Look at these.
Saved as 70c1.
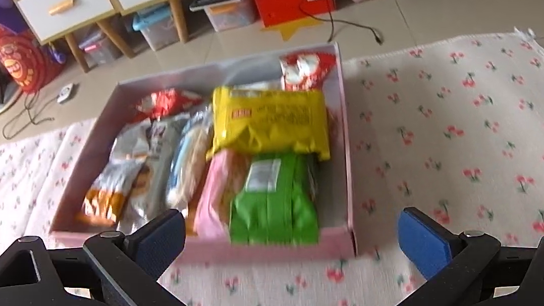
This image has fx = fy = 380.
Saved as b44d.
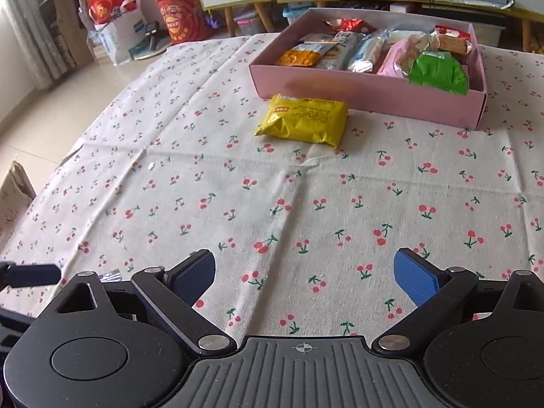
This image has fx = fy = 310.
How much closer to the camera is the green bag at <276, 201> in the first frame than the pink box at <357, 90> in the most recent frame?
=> 0.070 m
